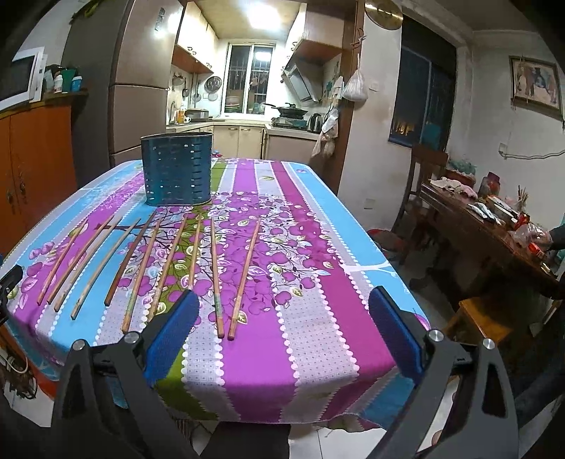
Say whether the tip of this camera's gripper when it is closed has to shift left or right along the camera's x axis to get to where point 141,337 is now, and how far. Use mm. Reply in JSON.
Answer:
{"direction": "left", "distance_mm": 55}

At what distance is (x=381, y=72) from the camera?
3.944ft

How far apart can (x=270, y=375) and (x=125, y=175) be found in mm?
711

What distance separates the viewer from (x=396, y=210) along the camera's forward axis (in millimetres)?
1847

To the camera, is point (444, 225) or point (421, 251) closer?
point (444, 225)

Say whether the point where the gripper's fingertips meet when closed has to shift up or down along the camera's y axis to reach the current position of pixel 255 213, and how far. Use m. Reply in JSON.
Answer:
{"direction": "up", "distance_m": 0.075}

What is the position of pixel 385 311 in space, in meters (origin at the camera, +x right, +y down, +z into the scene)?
(0.047, 0.037, 0.089)

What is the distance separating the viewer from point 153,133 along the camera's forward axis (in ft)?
3.477

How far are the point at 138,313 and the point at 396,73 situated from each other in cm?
200.5

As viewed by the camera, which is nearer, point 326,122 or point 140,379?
point 140,379

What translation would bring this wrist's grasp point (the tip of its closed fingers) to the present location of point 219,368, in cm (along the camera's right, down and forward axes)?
(-5.7, 8.1, 2.7)

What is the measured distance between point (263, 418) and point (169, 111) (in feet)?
10.313

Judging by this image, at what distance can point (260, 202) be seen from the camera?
0.453m

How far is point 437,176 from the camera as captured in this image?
1.604m

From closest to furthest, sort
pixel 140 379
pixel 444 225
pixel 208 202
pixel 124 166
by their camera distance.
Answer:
pixel 140 379 → pixel 208 202 → pixel 124 166 → pixel 444 225

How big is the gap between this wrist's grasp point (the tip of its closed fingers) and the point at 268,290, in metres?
0.123

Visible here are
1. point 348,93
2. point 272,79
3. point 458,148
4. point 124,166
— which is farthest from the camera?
point 272,79

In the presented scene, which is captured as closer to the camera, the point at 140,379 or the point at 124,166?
the point at 140,379

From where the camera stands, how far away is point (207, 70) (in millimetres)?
2469

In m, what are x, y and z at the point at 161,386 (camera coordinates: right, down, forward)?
(-0.105, 0.131, 0.129)

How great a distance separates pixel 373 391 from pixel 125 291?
30.5 cm

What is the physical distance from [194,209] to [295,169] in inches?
17.69

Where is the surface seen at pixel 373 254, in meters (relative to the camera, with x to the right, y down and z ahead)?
(0.148, 0.035, 0.339)

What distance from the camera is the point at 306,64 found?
1.841 metres

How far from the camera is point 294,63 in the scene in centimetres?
183.7

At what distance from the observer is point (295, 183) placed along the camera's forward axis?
607 millimetres

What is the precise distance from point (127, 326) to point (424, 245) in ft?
7.211
